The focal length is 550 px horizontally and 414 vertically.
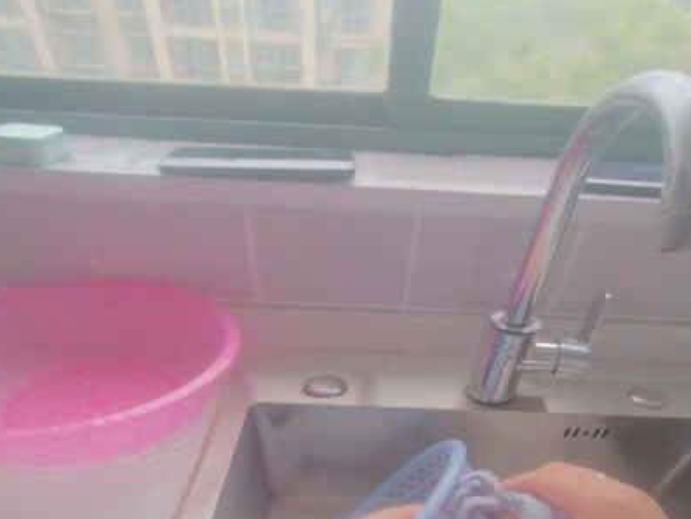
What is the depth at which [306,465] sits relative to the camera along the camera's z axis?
21.05 inches

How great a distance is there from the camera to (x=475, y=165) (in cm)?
58.8

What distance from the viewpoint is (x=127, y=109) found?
2.207 feet

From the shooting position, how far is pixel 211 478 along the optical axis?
0.383 metres

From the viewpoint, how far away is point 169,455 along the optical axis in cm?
41.1

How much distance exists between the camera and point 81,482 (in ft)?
1.241

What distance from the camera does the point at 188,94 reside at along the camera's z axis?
2.203 feet

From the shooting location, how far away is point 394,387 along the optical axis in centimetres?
130.2
